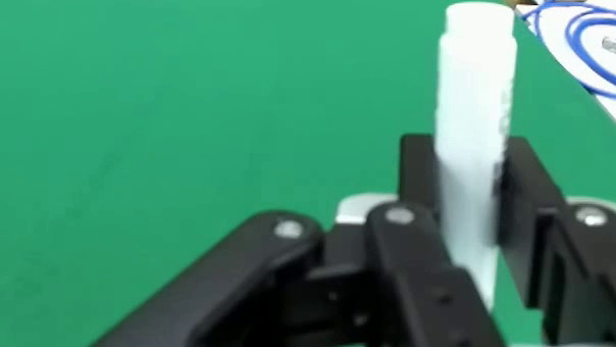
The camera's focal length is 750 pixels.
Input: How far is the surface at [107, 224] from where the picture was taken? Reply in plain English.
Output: Somewhere near 465 mm.
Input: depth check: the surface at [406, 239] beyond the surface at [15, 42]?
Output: nope
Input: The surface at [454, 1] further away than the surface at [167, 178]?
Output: yep
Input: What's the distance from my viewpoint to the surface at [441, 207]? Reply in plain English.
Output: Maybe 156 mm.
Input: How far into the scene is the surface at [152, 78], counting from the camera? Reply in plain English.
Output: The depth is 597 mm.
